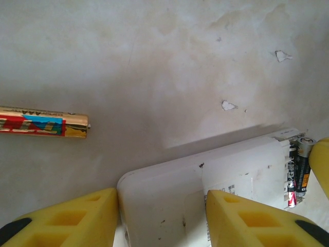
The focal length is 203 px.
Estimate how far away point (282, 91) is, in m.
0.133
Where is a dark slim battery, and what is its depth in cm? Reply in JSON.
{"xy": [303, 164], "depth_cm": 12.3}
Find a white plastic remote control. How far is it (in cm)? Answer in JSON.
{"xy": [172, 205], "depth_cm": 9.1}
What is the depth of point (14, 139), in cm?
7.8
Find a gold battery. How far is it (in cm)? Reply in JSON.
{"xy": [44, 125], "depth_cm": 7.3}
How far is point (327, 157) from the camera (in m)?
0.106
